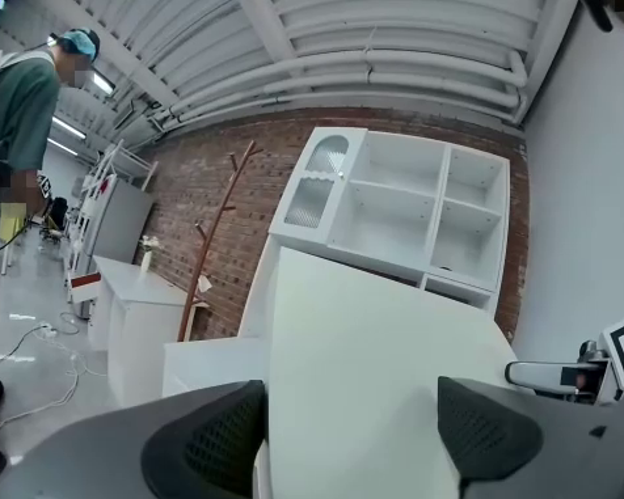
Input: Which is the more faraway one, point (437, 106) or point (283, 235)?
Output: Point (437, 106).
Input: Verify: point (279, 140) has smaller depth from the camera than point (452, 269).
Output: No.
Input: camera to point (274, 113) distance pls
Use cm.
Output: 183 centimetres.
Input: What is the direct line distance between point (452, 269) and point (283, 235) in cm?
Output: 82 centimetres.
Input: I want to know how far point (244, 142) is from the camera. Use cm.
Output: 184 centimetres.
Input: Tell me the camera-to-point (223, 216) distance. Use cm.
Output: 160 centimetres.
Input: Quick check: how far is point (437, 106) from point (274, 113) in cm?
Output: 144 centimetres.
